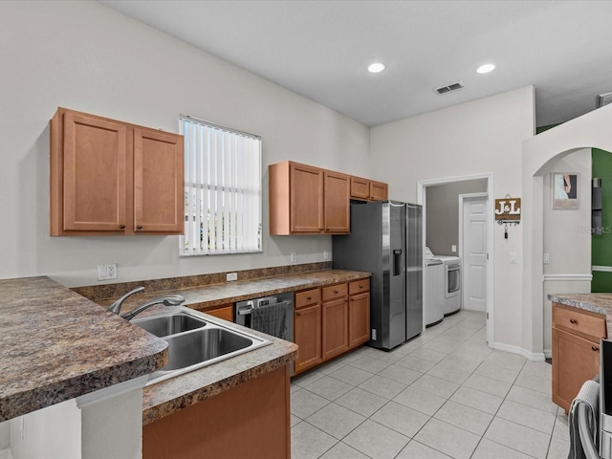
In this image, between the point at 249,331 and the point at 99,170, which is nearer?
the point at 249,331

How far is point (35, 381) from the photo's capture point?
0.57m

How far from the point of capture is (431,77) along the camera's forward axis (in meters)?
3.65

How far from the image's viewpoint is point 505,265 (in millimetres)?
3975

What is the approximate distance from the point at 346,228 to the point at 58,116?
3130 millimetres

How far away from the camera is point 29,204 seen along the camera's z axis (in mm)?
2162

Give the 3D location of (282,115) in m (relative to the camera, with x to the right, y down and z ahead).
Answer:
(-0.29, -1.42, 3.92)

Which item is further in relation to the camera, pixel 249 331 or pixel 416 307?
pixel 416 307

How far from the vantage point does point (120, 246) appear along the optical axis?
8.38 feet

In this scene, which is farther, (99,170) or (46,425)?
(99,170)

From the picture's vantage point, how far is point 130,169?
2309mm

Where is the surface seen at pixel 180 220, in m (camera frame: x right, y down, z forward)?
(-1.02, -0.07, 2.56)

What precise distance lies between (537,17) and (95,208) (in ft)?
12.4

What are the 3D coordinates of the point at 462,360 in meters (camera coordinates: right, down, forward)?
(1.81, 1.51, 3.64)

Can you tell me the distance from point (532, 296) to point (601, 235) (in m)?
1.20

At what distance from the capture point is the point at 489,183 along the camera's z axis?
4.12 metres

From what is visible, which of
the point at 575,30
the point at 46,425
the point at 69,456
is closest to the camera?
the point at 69,456

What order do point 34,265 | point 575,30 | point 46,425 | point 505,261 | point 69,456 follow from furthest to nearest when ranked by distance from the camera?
point 505,261
point 575,30
point 34,265
point 46,425
point 69,456

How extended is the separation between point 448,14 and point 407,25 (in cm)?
32

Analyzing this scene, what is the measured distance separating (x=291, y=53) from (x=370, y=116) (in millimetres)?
2043

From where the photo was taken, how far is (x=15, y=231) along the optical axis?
2104 mm

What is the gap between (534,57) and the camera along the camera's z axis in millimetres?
3225

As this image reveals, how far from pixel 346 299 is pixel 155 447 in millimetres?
2899
